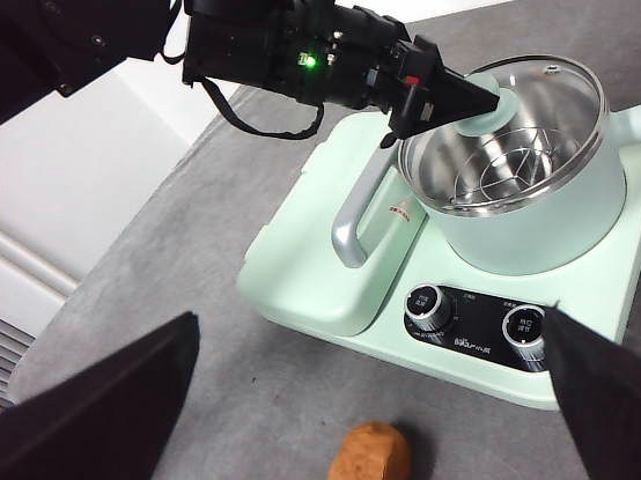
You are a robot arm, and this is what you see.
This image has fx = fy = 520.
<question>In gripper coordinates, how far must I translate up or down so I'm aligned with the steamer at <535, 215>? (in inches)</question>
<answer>Go 2.5 inches down.</answer>
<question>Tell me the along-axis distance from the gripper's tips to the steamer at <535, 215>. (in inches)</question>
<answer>About 8.7 inches.</answer>
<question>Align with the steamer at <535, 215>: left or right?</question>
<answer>My answer: right.</answer>
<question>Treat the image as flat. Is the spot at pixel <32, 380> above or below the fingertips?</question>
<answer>In the image, the spot at pixel <32, 380> is below the fingertips.</answer>
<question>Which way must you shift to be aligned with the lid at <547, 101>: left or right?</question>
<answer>Right, judging by the image.</answer>
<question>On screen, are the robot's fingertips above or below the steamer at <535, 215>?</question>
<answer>The robot's fingertips appear below the steamer at <535, 215> in the picture.</answer>
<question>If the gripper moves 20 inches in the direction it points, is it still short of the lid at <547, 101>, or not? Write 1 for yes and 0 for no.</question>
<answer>0</answer>
